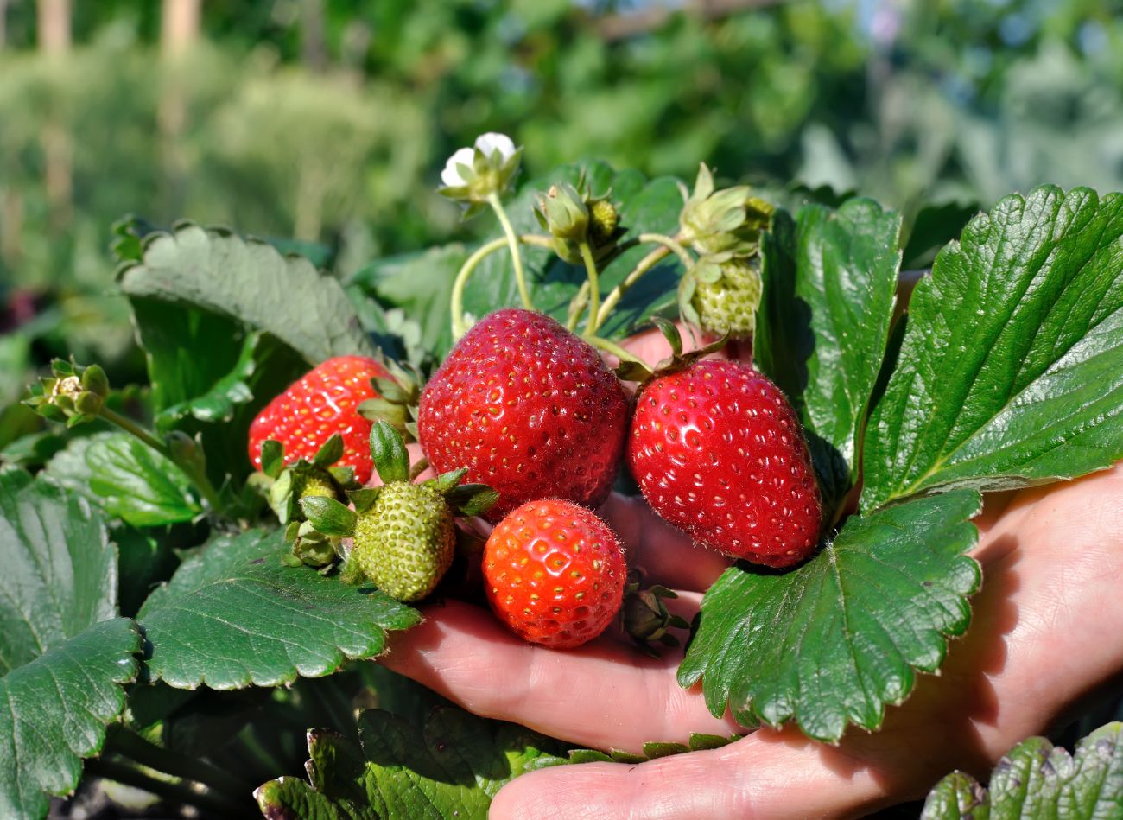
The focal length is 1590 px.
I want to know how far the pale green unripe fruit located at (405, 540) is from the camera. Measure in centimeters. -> 26.3cm
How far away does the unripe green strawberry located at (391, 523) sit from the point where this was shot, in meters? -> 0.264m
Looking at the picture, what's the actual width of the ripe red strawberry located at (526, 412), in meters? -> 0.035m
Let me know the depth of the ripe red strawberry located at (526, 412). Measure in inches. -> 10.9in
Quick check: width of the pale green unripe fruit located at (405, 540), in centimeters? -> 1.7cm
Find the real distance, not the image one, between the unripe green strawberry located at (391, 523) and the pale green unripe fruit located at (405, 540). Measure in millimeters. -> 4mm
